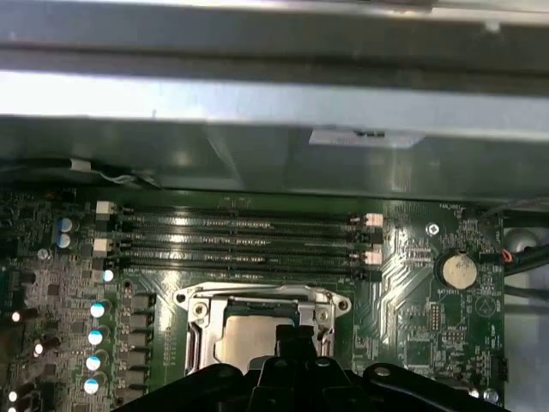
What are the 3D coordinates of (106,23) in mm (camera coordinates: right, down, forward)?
(-26, -29, 53)

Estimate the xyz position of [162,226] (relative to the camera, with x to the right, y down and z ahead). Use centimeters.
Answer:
(-6.4, 1.0, 19.8)

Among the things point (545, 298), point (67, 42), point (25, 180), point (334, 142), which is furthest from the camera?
point (545, 298)

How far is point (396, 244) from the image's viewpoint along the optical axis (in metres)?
0.201

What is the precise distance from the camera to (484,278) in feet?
0.656

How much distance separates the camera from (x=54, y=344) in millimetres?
191

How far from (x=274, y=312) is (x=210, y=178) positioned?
0.083 metres

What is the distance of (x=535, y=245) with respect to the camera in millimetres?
216

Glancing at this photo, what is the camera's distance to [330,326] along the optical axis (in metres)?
0.191

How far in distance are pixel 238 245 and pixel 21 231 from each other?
12.9 cm

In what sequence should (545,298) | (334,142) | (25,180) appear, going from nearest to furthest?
(334,142) → (25,180) → (545,298)

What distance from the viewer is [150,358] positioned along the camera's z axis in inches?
7.61

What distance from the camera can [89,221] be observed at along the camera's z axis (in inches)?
7.87

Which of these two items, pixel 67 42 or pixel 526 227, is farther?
pixel 526 227

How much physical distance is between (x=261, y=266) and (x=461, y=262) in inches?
4.56

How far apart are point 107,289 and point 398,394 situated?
0.165 meters

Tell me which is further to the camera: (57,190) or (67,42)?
(57,190)

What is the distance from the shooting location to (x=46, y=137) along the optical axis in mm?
117

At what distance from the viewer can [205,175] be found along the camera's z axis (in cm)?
16.5

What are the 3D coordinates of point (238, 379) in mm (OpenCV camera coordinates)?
(-11, 54, 107)

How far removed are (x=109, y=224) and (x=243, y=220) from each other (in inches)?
2.87

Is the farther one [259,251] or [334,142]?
[259,251]
